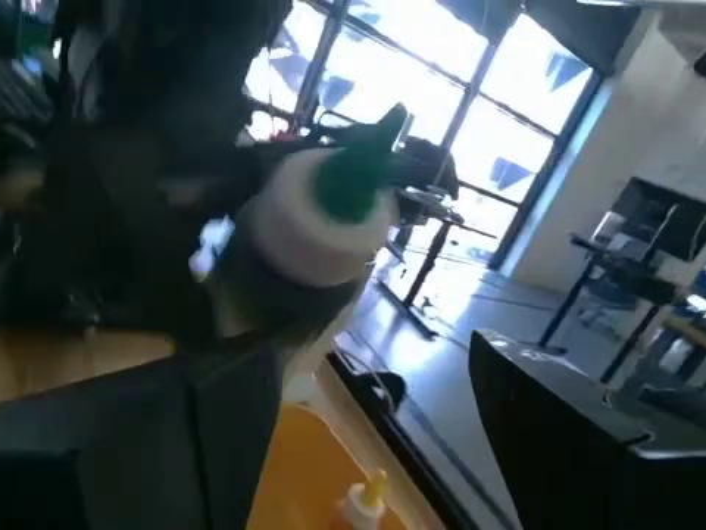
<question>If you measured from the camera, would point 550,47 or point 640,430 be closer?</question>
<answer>Point 640,430</answer>
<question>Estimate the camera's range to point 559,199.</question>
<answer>Approx. 5.03 meters</answer>
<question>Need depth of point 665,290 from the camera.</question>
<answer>Approx. 2.81 meters</answer>
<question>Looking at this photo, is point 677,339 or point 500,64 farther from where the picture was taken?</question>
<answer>Point 500,64</answer>
